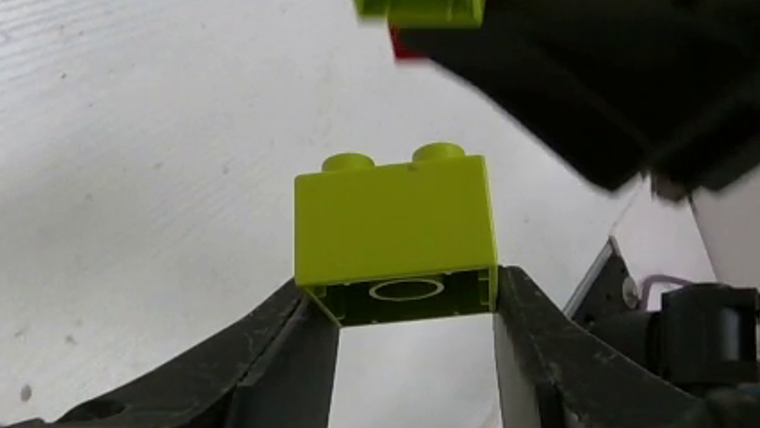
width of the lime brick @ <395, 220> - 0.036 metres
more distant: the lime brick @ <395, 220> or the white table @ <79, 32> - The white table
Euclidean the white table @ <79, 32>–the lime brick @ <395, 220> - 0.233 metres
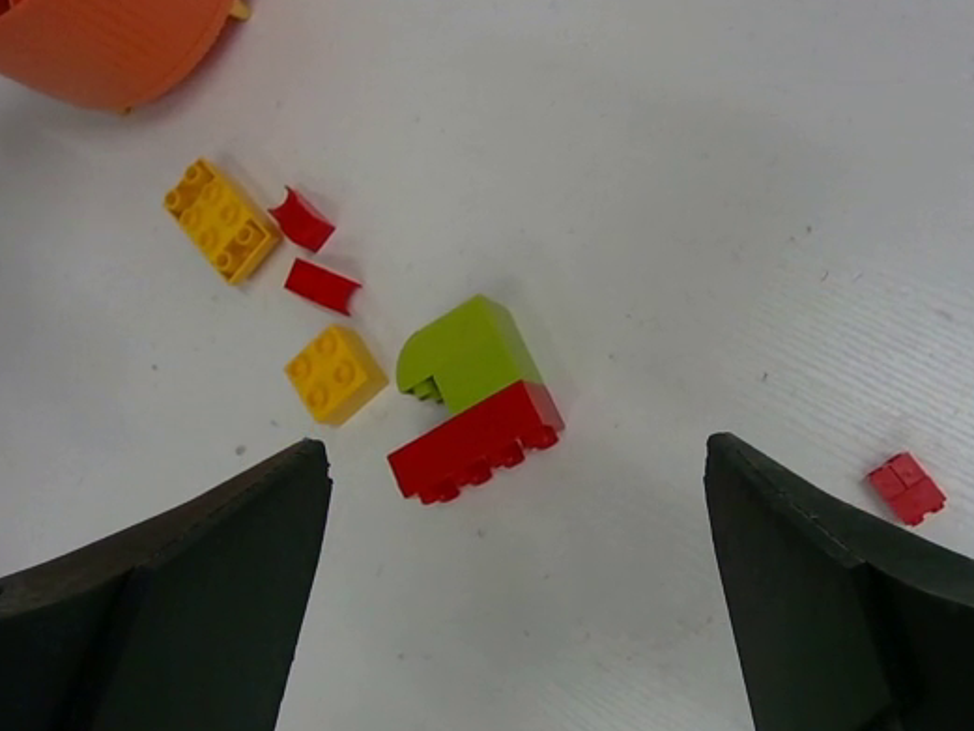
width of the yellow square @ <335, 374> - 0.037 metres
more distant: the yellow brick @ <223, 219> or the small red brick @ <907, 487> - The yellow brick
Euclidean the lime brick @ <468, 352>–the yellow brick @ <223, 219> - 0.151 metres
